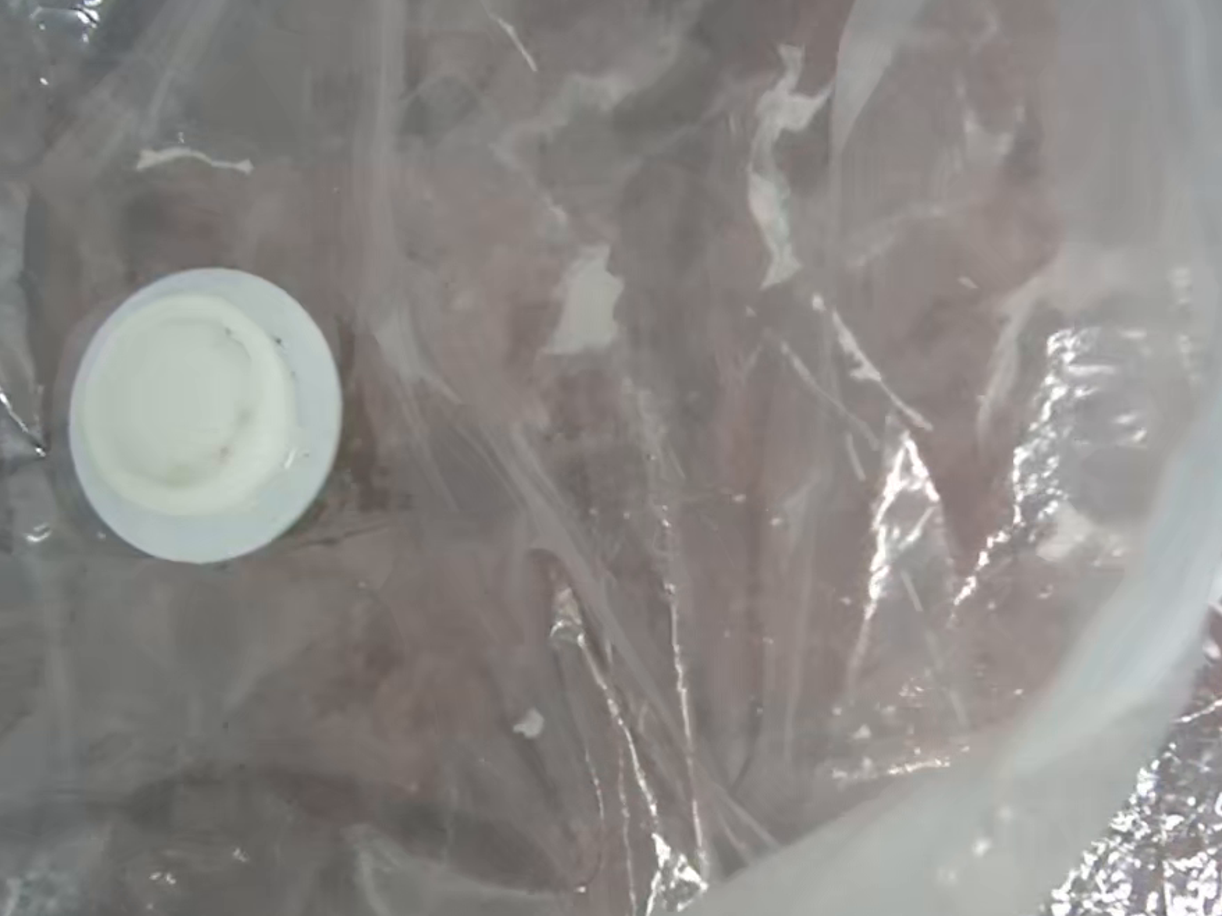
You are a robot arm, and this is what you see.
### width of the round white valve? Tell me briefly.
It measures about 5.5 cm.

